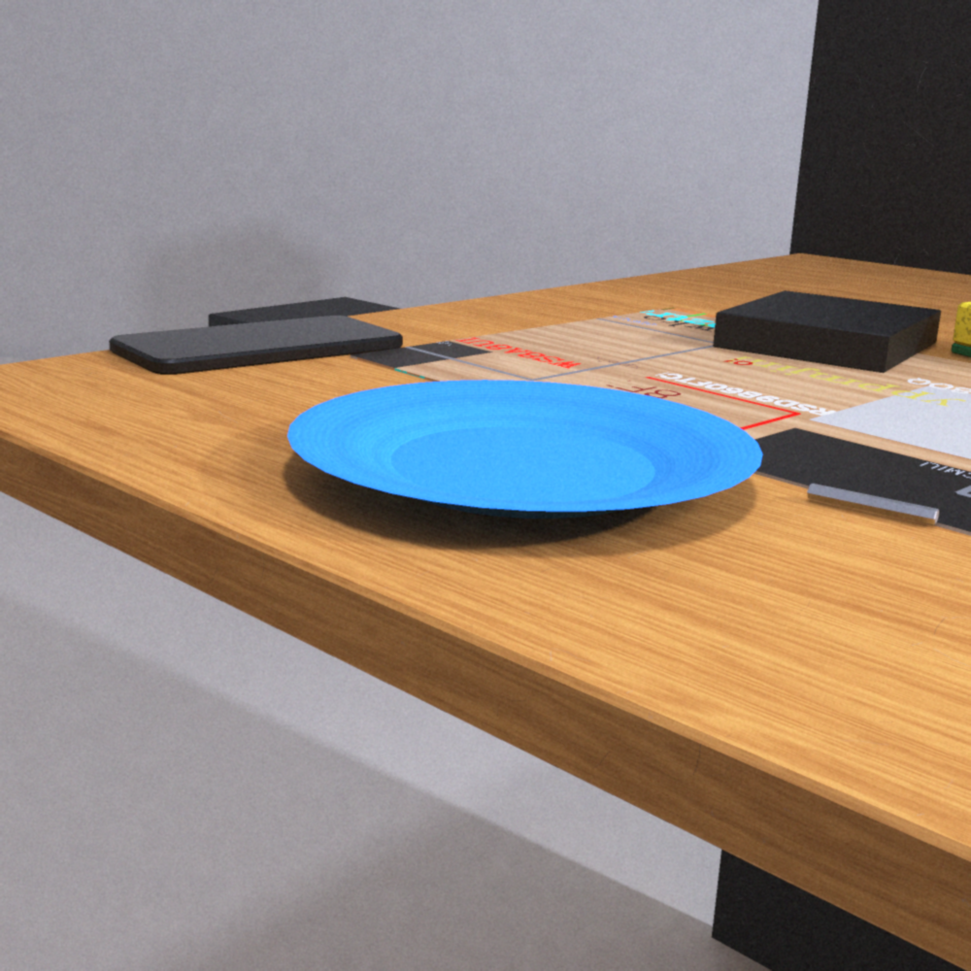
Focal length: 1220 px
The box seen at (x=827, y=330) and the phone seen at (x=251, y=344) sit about 32.4 centimetres from each other.
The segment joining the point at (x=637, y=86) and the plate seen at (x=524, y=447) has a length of 329.1 centimetres.
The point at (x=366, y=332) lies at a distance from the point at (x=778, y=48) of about 309.7 centimetres.
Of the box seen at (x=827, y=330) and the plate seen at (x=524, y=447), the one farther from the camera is the box.
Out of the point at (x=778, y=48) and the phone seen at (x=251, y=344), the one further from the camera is the point at (x=778, y=48).
